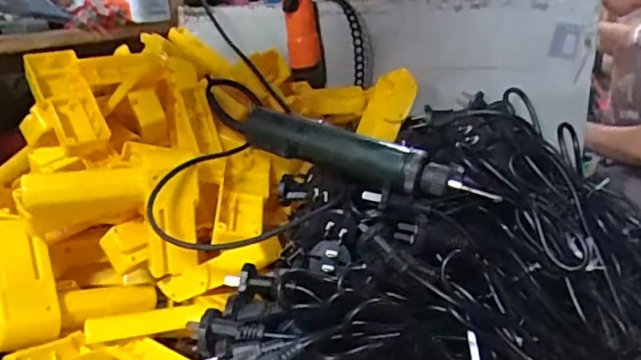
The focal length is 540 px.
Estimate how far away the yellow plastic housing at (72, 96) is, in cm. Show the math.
Edge pixels: (41, 53), (87, 154)
Actual size ≈ 12.3 cm
Size in pixels = √((87 - 41)² + (154 - 53)²) = 111 px
Distance from the camera = focal length · actual size / size in pixels = 540 · 12.3 / 111 = 59.8 cm
